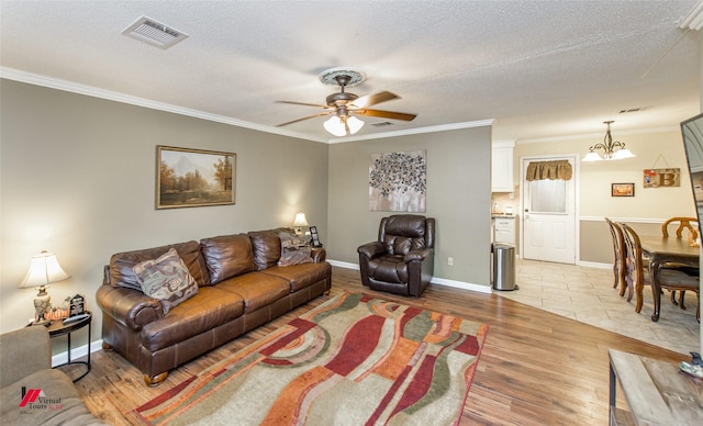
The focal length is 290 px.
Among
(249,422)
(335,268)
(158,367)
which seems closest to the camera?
(249,422)

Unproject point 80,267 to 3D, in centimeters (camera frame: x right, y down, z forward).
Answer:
(-259, 52, 278)

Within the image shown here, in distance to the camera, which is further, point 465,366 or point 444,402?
point 465,366

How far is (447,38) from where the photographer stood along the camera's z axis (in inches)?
77.5

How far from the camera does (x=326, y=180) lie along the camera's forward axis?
5859mm

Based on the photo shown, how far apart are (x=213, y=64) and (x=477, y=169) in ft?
12.0

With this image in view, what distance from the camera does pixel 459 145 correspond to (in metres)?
4.49

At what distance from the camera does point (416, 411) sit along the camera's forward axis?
1.96 m

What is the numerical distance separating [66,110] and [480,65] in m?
3.70

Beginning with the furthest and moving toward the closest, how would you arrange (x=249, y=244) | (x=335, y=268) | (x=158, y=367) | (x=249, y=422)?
(x=335, y=268), (x=249, y=244), (x=158, y=367), (x=249, y=422)

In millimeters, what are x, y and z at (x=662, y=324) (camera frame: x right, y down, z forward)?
(3466, 1241, 3238)

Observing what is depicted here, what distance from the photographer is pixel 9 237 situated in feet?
7.89

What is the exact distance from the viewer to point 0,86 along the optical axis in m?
2.35

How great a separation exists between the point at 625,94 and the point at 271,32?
3.78 m

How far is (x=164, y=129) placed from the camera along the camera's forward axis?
3.37m

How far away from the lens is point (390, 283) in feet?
13.6

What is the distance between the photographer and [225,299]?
9.13 feet

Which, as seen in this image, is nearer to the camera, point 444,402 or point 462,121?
point 444,402

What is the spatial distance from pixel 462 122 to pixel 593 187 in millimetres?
3424

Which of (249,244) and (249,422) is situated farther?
(249,244)

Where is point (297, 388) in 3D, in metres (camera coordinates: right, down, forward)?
(-0.41, 1.31, 2.18)

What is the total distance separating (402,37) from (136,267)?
9.42 ft

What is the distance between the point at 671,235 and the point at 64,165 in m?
8.45
